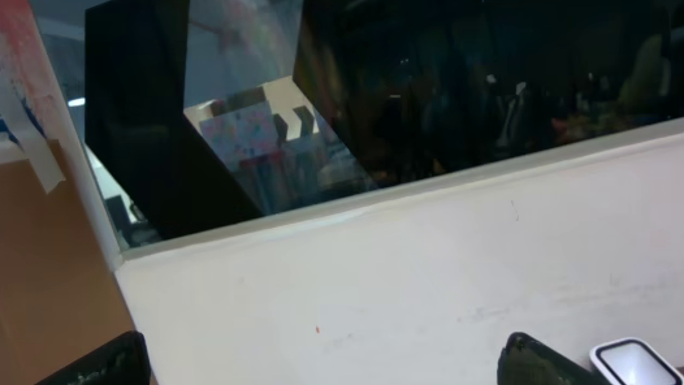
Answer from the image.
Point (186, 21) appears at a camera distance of 0.713 m.
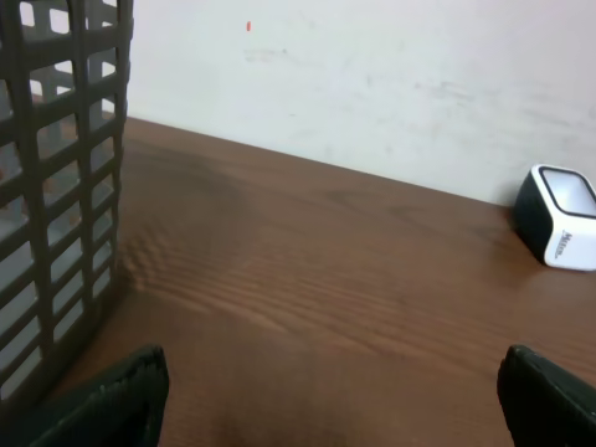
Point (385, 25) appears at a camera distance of 0.521 m.
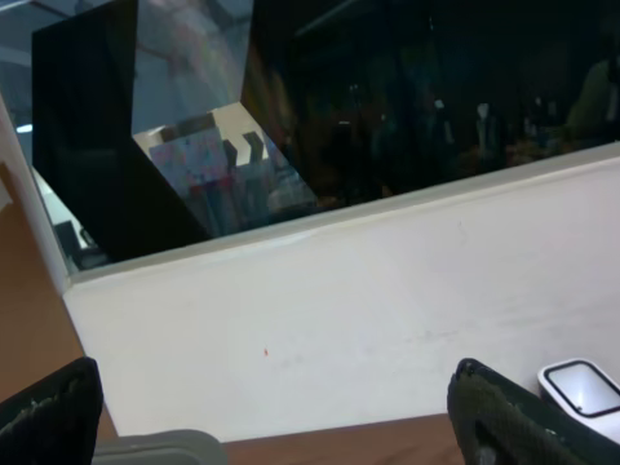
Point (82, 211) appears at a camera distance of 0.762 m.
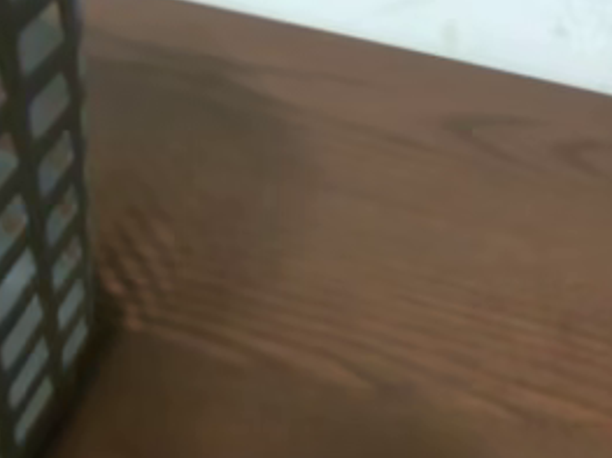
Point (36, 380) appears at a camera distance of 0.307 m.
